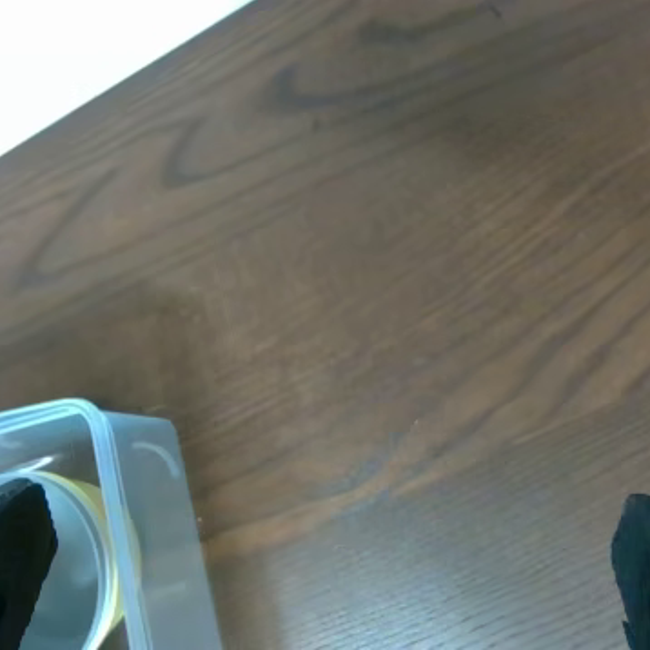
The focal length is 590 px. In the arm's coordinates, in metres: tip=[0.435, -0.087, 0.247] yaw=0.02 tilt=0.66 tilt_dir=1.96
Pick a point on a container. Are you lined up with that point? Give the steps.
Container: pixel (106, 451)
Spot straight below the gripper: (449, 461)
Offset right in the image ≈ -0.157 m
Offset up in the image ≈ 0.006 m
Image right, in the arm's axes = (cos(yaw), sin(yaw)) = (cos(0.02), sin(0.02)) = (1.000, 0.020)
Image up, in the arm's axes = (-sin(yaw), cos(yaw)) = (-0.020, 1.000)
Move = offset right × image right + offset up × image up = -0.157 × (1.000, 0.020) + 0.006 × (-0.020, 1.000) = (-0.157, 0.003) m
Target = tip + move = (0.435, -0.087) + (-0.157, 0.003) = (0.278, -0.084) m
Length of the move = √((-0.157)² + 0.003²) = 0.157 m
Lined up (within 0.02 m)? 0.157 ≥ 0.02, so no
